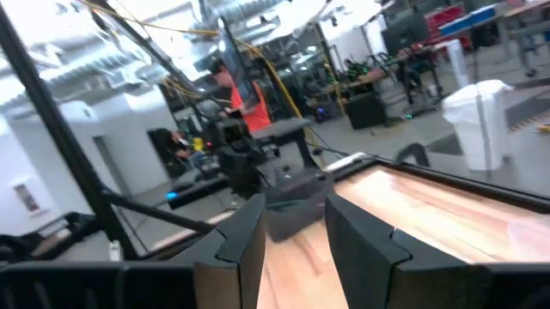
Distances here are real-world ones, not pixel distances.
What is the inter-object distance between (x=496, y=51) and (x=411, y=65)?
1879mm

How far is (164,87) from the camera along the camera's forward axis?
569.9 centimetres

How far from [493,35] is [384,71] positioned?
2.256 meters

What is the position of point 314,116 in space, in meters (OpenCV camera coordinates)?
(0.882, -0.869, 6.106)

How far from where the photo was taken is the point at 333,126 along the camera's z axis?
19.983 feet

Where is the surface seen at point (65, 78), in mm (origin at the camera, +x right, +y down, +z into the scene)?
(-3959, -1477, 5255)

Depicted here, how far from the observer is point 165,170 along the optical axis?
578.9cm

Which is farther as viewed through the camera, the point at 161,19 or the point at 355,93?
the point at 355,93

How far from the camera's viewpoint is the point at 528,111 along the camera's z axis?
303.8cm

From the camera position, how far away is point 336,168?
0.876 meters

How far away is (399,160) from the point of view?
28.22 inches

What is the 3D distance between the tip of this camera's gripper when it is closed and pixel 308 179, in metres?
0.596

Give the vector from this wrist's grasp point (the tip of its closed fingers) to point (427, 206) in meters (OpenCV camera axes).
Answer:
(0.276, 0.076, 0.407)

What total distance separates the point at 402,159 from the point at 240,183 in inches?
16.79

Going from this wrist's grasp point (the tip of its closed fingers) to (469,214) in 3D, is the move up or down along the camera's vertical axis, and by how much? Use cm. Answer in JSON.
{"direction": "down", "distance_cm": 7.6}

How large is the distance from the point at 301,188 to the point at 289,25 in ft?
19.056

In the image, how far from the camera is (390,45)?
15.012 feet

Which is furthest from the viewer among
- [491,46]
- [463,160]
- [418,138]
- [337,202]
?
[491,46]

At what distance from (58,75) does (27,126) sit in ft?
4.000

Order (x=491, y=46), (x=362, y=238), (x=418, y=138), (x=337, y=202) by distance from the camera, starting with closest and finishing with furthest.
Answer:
1. (x=362, y=238)
2. (x=337, y=202)
3. (x=418, y=138)
4. (x=491, y=46)

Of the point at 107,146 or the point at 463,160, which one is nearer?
the point at 463,160

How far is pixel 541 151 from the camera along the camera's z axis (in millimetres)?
2195

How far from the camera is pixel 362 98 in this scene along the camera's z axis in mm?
5064

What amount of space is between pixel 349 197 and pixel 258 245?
2.067 feet

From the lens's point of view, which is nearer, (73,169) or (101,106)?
(73,169)

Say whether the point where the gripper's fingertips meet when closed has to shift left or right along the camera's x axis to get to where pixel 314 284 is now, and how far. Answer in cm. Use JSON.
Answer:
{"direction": "right", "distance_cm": 5.3}

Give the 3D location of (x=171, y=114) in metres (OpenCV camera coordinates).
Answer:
(-2.121, -0.860, 5.771)
